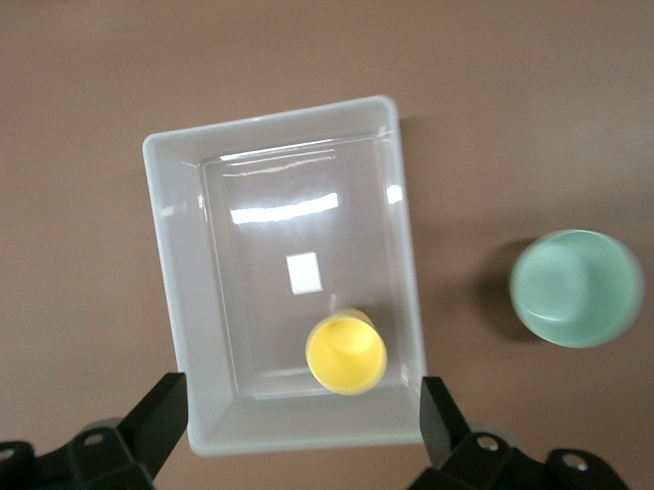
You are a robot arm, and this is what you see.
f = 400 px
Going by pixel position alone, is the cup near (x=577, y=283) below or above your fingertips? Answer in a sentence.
In the photo, the cup near (x=577, y=283) is above the fingertips.
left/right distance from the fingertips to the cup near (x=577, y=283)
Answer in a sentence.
My estimate is 286 millimeters right.
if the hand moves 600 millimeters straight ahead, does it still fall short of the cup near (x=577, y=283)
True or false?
false
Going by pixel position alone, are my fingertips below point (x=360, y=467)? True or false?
False.
